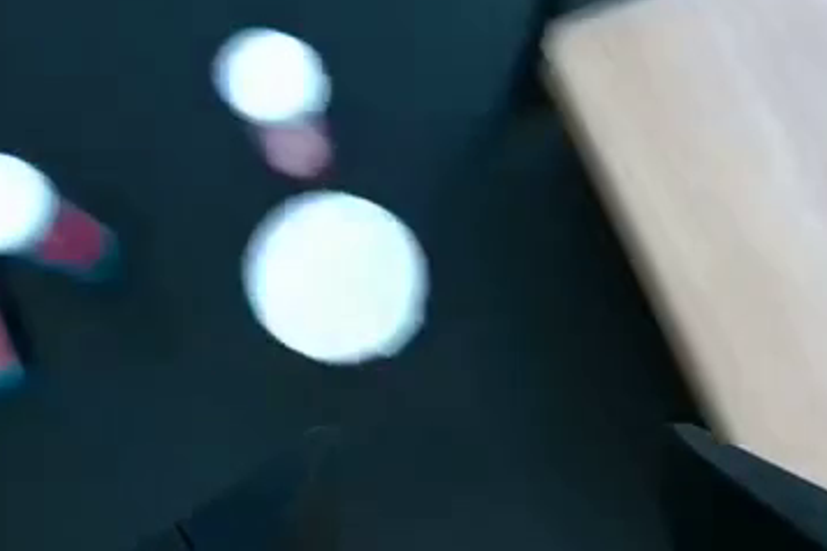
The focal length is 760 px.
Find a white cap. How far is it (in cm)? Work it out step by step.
Location: (337, 260)
Edge pixels: (335, 193), (335, 362)
Size in the image = 362 - 193 = 169 px
Physical size: about 4.6 cm
Depth = focal length * physical size / size in the image = 760 * 4.6 / 169 = 20.7 cm
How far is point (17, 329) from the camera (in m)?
0.257
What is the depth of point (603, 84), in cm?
23.5
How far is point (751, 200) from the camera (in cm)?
23.5
